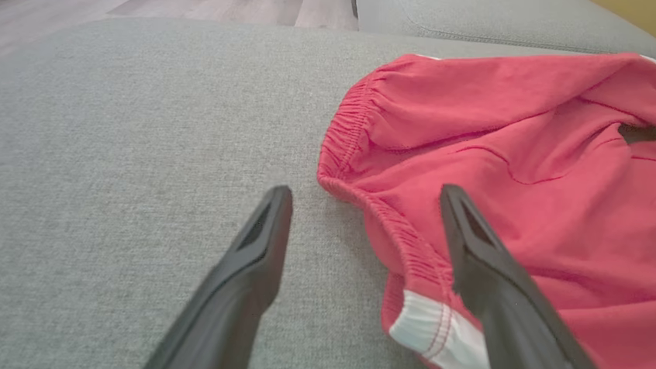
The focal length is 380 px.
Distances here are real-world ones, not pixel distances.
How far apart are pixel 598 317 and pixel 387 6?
2.652 ft

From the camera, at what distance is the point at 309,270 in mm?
175

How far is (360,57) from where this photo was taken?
347 millimetres

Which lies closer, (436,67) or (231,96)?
(436,67)

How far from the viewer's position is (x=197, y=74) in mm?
308

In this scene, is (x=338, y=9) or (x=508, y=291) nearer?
(x=508, y=291)

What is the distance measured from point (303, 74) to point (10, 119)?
19.9 cm

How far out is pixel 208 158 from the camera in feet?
0.74

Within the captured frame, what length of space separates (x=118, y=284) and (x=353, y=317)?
0.10m

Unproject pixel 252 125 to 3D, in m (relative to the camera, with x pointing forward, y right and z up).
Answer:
(0.250, -0.049, 0.038)

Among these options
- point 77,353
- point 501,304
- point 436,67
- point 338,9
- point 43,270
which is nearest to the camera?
point 501,304

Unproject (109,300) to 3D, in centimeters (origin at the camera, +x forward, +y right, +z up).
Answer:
(16.3, -8.8, -4.7)

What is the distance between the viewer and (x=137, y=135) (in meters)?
0.24

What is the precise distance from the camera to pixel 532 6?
68.7 cm

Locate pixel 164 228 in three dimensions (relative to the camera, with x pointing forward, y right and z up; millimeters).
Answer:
(188, -77, -21)

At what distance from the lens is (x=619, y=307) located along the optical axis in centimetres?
15.2

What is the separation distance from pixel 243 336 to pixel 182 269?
11.0 centimetres

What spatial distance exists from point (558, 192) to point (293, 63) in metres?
0.23

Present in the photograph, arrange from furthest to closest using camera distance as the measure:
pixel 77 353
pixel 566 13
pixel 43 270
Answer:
pixel 566 13 → pixel 43 270 → pixel 77 353

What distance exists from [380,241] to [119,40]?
0.34 meters

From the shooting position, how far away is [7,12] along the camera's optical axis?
1.48 meters

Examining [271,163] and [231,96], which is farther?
[231,96]

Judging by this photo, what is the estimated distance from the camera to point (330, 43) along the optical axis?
1.251 feet
